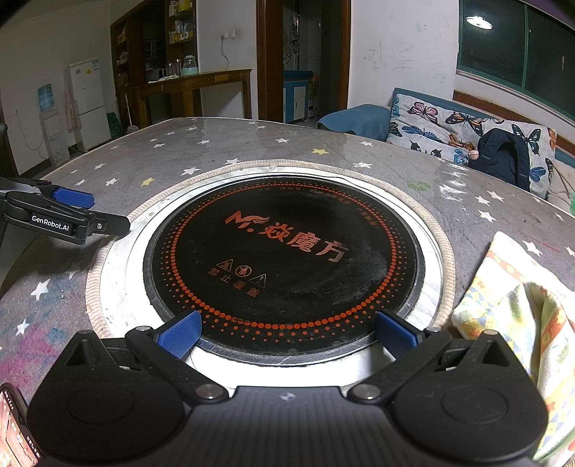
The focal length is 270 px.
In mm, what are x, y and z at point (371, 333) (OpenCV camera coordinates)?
(46, 48, 143)

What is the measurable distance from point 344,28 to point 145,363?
2016mm

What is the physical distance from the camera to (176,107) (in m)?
2.581

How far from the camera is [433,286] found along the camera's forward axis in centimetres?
16.9

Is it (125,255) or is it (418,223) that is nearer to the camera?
(125,255)

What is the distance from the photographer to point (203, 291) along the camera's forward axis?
16.5 cm

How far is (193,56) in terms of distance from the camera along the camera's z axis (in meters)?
1.889

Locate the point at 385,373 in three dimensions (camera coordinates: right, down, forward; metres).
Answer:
(0.025, 0.032, 0.061)

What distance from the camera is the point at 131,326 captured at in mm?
137

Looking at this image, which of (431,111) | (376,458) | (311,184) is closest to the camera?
(376,458)

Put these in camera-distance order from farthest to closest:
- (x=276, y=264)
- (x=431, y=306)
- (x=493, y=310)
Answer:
(x=276, y=264) > (x=431, y=306) > (x=493, y=310)

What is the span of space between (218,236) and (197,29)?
280.3 centimetres

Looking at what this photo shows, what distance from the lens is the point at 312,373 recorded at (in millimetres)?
126

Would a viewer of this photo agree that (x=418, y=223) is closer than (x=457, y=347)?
No

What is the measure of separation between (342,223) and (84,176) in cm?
39.8

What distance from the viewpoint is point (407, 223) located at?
0.754 ft

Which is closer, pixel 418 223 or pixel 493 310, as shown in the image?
pixel 493 310

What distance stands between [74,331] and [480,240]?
1.107 ft

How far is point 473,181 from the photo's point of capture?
315 millimetres

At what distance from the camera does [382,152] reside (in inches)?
14.70

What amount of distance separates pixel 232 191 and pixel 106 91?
4625 mm

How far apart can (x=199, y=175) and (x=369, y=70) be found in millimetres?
1741

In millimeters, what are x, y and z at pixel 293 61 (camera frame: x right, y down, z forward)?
(34, -2571, 2977)
